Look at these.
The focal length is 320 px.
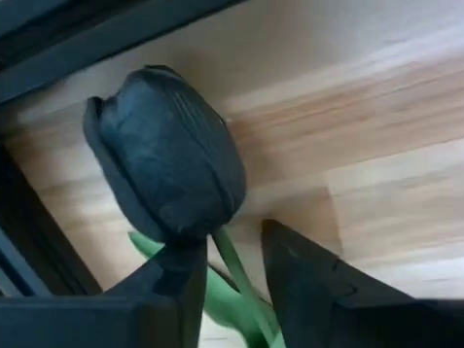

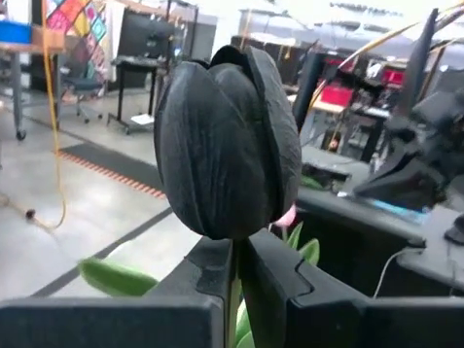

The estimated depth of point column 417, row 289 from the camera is 87 cm.
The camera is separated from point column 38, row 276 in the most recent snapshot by 168 cm.
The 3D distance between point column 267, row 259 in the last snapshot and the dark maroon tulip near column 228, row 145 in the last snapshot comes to 3 cm.
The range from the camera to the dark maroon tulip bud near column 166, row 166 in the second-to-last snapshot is 7 cm.
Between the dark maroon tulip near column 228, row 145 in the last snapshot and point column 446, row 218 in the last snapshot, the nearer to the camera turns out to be the dark maroon tulip near column 228, row 145 in the last snapshot.
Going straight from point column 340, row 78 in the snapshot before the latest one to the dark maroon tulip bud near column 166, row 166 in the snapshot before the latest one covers 5 cm.
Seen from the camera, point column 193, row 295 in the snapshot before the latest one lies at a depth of 7 cm.
